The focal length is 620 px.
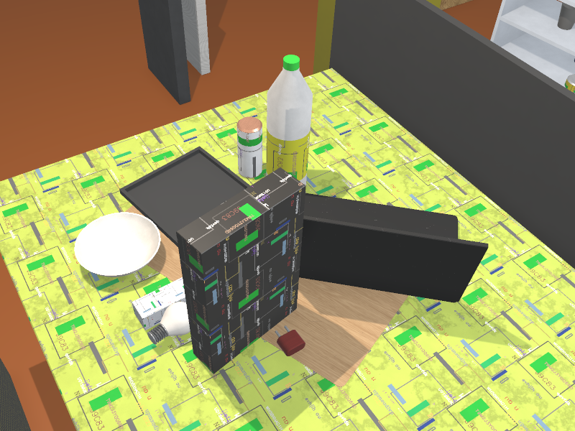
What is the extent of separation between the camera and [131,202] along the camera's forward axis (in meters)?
1.291

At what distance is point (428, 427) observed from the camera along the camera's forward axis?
97.9cm

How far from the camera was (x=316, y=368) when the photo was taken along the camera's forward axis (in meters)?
1.043

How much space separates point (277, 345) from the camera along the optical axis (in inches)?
42.19

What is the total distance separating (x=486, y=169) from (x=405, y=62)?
307 millimetres

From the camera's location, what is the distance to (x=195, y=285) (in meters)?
0.880

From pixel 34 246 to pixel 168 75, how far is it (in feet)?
5.202

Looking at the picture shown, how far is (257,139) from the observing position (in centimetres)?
129.0

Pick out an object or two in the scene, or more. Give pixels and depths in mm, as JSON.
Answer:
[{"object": "box", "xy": [242, 266], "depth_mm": 902}, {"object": "charger", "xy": [290, 342], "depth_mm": 1053}, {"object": "bulb", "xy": [171, 323], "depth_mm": 1042}, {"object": "laptop", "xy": [386, 248], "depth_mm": 1030}]

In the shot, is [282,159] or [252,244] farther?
[282,159]

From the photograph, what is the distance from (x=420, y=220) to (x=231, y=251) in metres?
0.547

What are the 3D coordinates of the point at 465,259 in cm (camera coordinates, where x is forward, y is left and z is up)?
(101.3, -29.1, -7.2)

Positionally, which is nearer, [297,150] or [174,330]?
[174,330]

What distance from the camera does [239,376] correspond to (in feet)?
3.376

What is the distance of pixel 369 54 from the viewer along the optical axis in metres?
1.517

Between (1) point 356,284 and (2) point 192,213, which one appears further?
(2) point 192,213

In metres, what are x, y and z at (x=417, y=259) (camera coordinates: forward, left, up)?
(1.041, -0.218, -0.074)

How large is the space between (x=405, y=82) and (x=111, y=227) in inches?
29.01
